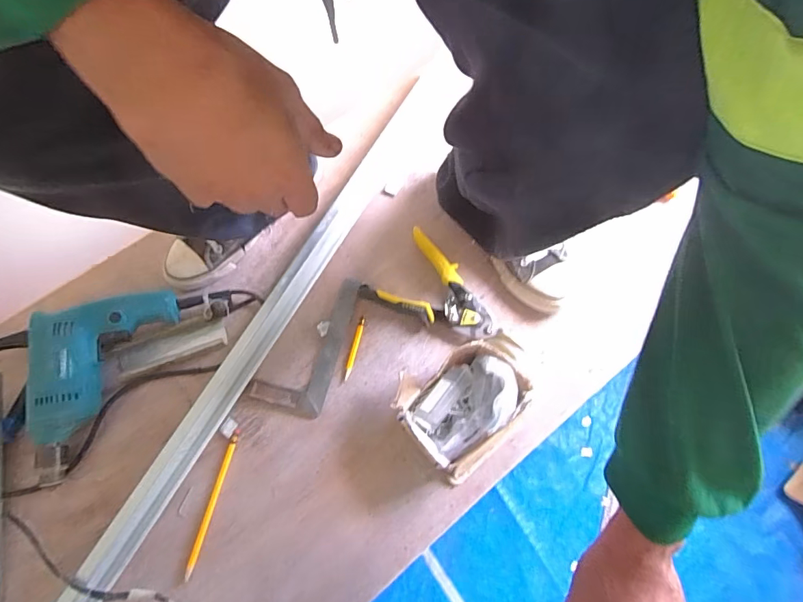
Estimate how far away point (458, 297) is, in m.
0.623
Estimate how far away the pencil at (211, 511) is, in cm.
54.8
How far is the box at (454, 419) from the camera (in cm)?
54.7
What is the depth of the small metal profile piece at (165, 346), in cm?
61.8
